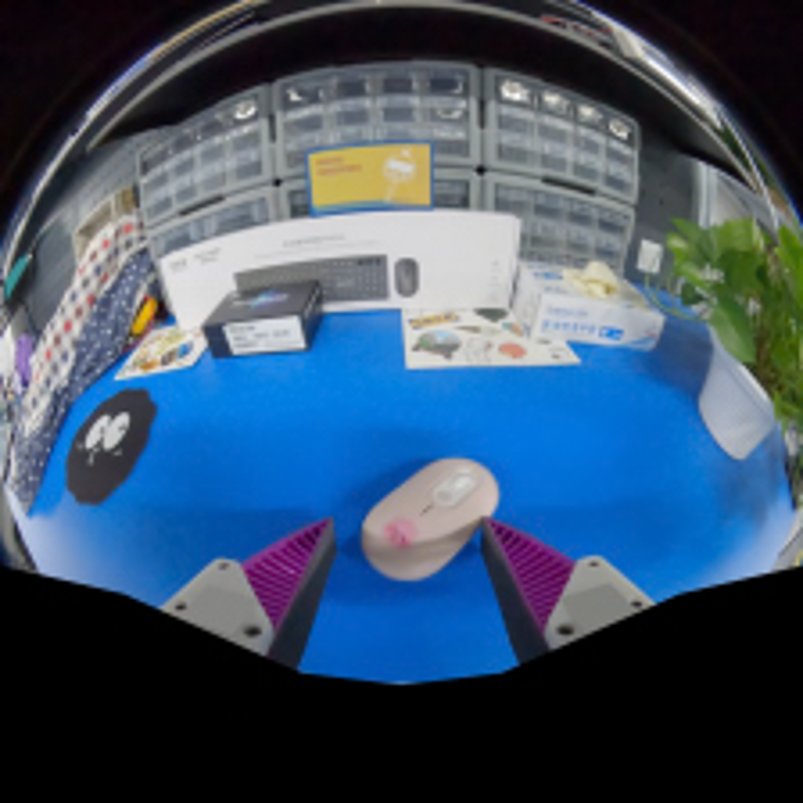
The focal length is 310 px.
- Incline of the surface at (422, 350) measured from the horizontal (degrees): 2°
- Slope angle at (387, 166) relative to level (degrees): 88°
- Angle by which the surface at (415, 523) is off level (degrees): 5°
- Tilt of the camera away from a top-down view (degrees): 46°
